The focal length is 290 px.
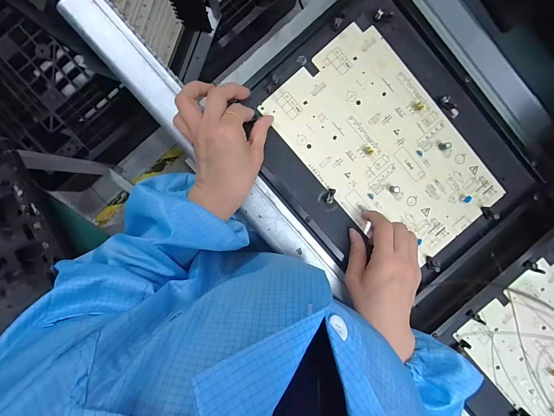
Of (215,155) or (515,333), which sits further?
(515,333)

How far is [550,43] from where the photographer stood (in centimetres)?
35.2

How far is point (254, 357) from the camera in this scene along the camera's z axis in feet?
0.599

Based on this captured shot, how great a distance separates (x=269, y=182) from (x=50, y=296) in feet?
0.829

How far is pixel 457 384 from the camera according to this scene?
28.3 cm

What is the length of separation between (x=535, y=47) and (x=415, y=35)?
0.151m

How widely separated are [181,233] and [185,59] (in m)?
0.776

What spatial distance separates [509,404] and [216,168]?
491 millimetres

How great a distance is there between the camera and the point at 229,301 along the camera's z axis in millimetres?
250

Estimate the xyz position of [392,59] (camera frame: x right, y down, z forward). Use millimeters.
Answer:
(142, -182, 353)

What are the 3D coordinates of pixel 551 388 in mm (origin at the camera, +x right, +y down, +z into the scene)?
(370, 243, 388)

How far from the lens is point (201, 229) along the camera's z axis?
0.298m

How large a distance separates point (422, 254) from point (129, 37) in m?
0.445

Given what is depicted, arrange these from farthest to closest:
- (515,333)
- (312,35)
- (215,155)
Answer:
(515,333) → (312,35) → (215,155)

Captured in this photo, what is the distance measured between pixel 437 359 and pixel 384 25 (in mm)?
387

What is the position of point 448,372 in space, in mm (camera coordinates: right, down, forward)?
(174, 167, 293)

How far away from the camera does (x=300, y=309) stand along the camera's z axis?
238mm

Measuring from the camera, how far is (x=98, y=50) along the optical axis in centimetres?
33.4

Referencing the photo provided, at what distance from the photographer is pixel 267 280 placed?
0.272m

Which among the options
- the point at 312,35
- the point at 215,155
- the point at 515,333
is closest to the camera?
the point at 215,155

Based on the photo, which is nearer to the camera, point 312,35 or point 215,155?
point 215,155

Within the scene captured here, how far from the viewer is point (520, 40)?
0.355 m
